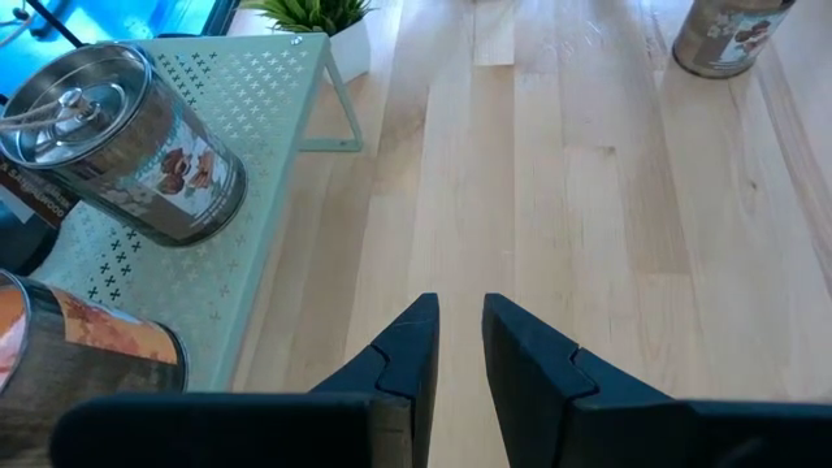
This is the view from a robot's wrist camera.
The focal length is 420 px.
1. Would moving the gripper 2 centimetres in its pointing direction leave it still before the orange label at <102, 326>?
yes
2. What is the current distance between the fingertips and the small green plant at <330, 21>? Give it in centimetres.
40 centimetres
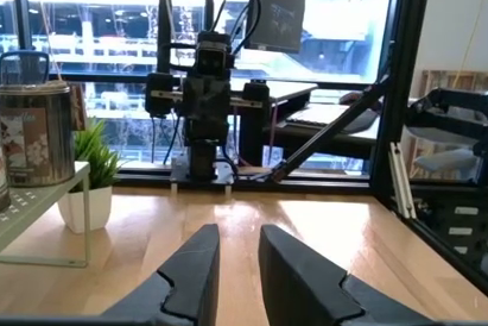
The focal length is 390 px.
3. Would moving the gripper 20 centimetres in its pointing direction leave it still before the metal-lidded jar at <36, 105>?
yes
